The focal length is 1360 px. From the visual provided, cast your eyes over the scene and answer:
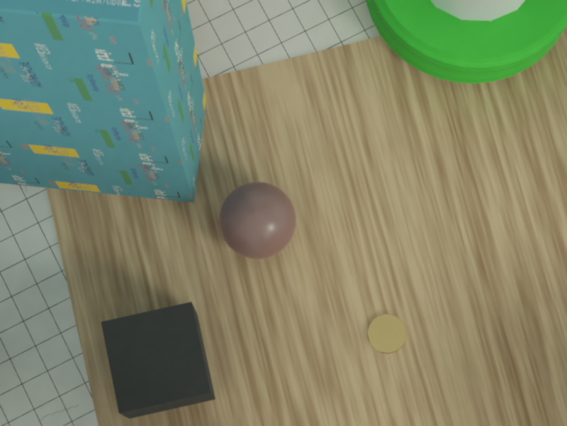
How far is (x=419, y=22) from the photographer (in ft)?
2.308

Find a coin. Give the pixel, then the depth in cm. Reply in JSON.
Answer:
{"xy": [387, 334], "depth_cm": 70.3}

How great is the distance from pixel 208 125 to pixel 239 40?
0.051 meters

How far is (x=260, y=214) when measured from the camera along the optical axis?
678 millimetres

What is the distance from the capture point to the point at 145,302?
709 mm

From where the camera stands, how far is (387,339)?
2.305 feet

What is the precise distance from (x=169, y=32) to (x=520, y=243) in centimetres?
26.3

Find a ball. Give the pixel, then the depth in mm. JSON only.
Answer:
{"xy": [257, 220], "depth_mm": 677}

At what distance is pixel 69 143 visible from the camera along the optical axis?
61.9 centimetres

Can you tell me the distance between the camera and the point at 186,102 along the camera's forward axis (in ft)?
2.052

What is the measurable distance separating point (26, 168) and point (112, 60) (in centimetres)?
20.3

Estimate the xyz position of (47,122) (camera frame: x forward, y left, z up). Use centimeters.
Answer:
(58.7, 10.2, 3.9)

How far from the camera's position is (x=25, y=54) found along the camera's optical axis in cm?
49.5

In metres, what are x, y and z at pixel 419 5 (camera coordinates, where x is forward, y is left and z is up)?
(0.705, -0.071, 0.108)

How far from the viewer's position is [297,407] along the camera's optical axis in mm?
697

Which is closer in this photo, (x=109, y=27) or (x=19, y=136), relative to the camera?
(x=109, y=27)

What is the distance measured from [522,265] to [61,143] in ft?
0.827

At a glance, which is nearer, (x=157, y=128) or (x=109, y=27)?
(x=109, y=27)

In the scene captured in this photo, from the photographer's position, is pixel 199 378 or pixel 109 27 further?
pixel 199 378
